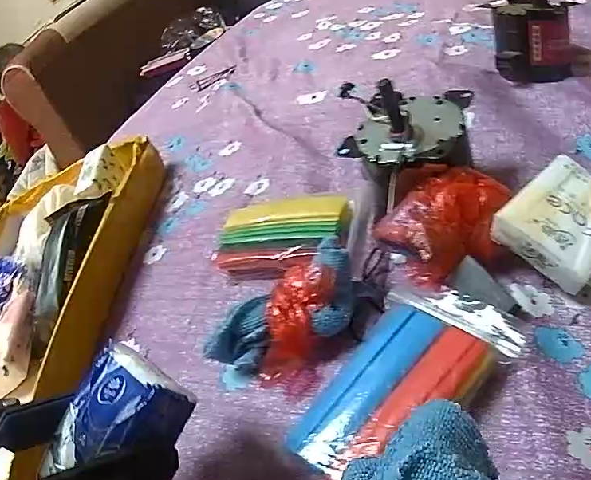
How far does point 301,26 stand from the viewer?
61.9cm

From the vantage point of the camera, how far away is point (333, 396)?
0.630ft

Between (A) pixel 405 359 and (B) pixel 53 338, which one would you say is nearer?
(A) pixel 405 359

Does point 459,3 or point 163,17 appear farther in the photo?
point 163,17

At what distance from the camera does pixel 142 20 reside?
1.535 metres

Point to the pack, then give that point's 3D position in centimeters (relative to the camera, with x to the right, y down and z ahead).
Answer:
(121, 407), at (-6.5, 5.5, 16.3)

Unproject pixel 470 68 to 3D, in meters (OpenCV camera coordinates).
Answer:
(0.131, -0.148, 0.369)

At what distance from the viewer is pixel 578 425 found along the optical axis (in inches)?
6.09

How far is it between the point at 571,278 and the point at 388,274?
0.095 m

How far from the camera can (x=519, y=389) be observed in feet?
0.577

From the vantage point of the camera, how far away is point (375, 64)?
0.435 m

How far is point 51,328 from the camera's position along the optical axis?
12.69 inches

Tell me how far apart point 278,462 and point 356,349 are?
6.2 cm

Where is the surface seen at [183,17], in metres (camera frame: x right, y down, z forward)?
(-0.454, -0.847, 1.680)

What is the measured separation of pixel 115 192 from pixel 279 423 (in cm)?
26.5

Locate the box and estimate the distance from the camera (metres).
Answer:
(129, 183), 0.386 metres

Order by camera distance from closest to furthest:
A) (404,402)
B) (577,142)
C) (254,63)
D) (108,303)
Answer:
(404,402), (577,142), (108,303), (254,63)

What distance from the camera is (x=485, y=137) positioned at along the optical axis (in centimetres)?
29.4

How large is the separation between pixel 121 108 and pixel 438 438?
1635 millimetres
